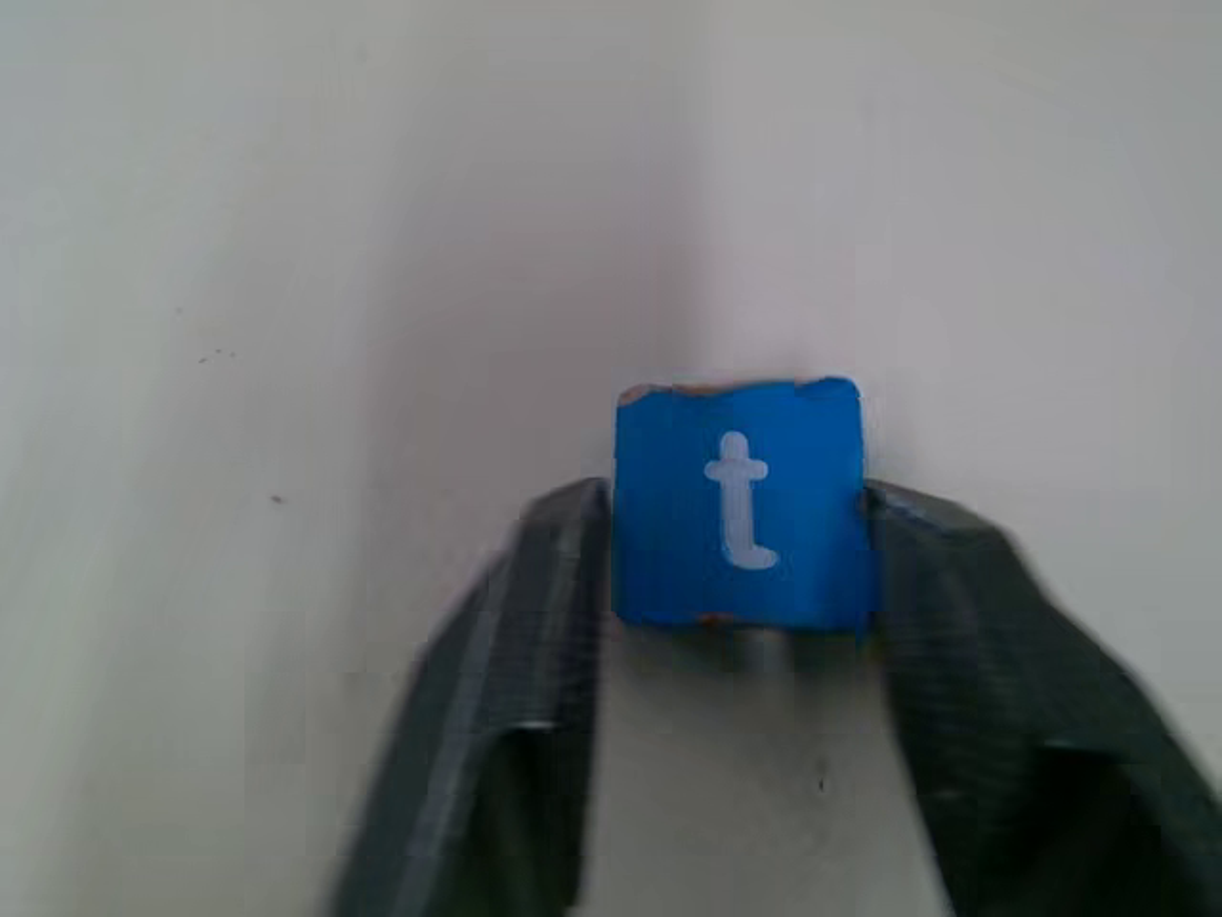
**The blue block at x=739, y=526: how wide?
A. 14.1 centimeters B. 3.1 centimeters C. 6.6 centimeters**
B

